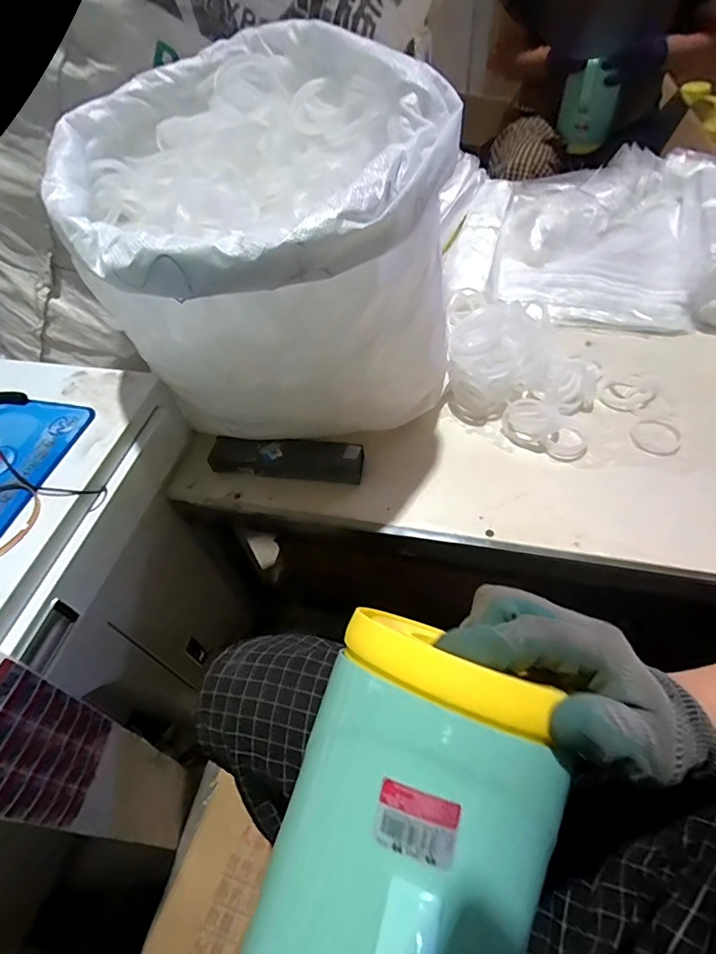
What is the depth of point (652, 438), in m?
0.666
